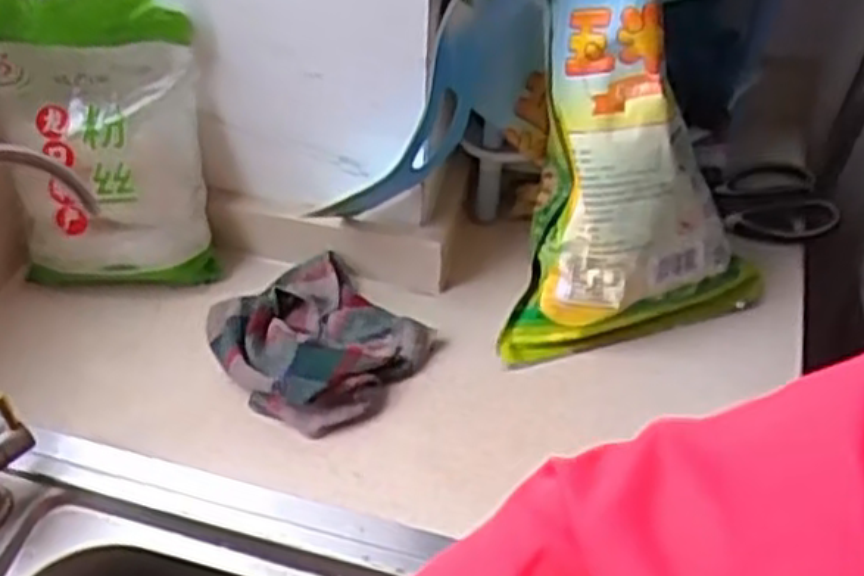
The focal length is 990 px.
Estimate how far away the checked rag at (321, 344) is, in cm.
69.5
